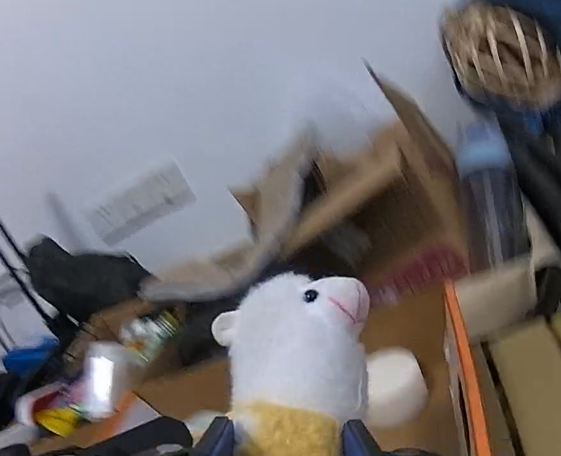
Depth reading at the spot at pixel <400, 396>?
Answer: 320 millimetres
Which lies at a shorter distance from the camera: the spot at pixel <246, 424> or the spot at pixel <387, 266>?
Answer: The spot at pixel <246, 424>
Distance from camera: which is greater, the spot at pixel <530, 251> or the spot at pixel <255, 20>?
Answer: The spot at pixel <255, 20>
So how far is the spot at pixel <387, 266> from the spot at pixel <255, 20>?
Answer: 572 millimetres
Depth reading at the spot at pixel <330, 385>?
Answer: 139 millimetres
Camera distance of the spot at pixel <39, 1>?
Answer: 892 millimetres
